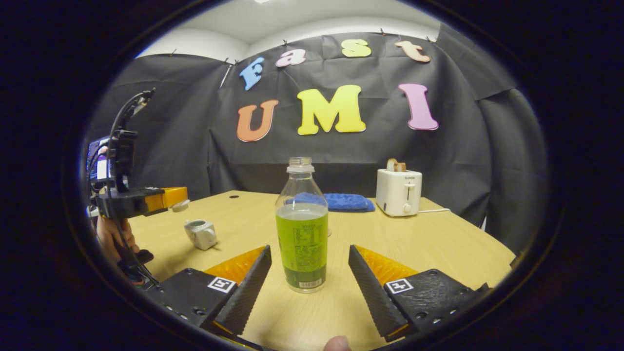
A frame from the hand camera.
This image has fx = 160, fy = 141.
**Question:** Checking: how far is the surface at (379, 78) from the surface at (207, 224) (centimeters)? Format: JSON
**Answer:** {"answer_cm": 102.7}

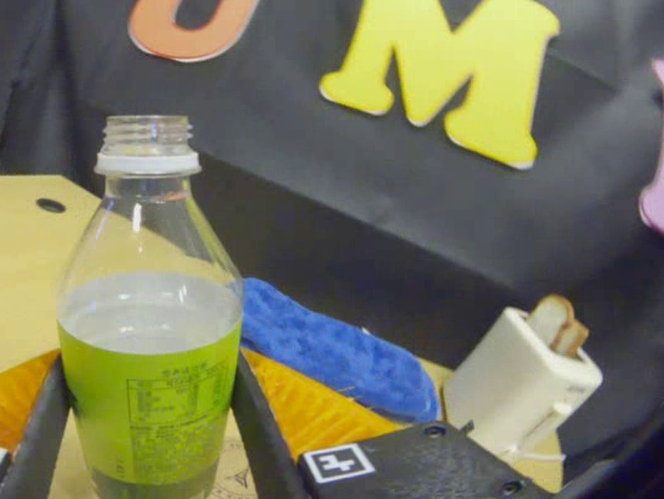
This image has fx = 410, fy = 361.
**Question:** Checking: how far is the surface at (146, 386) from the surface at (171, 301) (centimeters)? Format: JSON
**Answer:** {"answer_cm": 2.7}

